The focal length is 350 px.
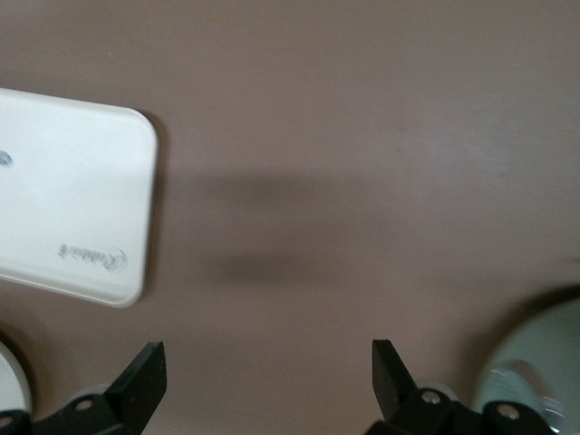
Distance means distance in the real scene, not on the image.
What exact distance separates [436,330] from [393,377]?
26.0cm

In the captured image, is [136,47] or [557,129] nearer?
[557,129]

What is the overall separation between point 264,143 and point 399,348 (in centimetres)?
24.8

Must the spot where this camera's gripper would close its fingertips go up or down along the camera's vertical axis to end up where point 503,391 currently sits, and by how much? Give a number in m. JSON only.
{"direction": "down", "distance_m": 0.077}

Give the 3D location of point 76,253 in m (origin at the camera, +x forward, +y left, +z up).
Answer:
(0.403, 0.250, -0.040)

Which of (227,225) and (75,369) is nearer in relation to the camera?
(227,225)

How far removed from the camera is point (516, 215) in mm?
319

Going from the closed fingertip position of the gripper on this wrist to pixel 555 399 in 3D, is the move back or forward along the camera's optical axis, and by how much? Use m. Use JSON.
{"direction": "forward", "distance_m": 0.074}

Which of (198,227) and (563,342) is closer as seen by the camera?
(563,342)

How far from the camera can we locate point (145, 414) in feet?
0.42

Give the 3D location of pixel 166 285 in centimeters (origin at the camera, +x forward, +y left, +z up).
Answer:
(39.3, 14.2, -7.5)

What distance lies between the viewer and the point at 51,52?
1.240 feet

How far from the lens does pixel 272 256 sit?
366 mm

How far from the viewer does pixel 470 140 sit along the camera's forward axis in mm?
317

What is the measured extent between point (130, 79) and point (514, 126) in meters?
0.38

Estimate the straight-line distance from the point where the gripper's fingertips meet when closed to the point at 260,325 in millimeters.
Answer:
224

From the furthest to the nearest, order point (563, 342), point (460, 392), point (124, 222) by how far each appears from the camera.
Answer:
point (124, 222), point (460, 392), point (563, 342)

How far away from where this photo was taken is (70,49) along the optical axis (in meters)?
0.37

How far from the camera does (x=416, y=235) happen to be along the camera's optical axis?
337 millimetres

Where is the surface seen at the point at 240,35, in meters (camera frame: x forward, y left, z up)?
(0.340, 0.050, 0.179)

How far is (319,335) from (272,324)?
51 mm

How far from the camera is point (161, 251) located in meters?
0.39

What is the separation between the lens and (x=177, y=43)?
352 millimetres

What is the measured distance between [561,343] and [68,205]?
49.1cm

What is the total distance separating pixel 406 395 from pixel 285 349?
283 millimetres

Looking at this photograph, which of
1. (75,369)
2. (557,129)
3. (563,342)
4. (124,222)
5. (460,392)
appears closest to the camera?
(563,342)

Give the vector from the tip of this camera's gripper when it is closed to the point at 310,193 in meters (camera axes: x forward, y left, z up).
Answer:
(0.186, -0.029, 0.085)
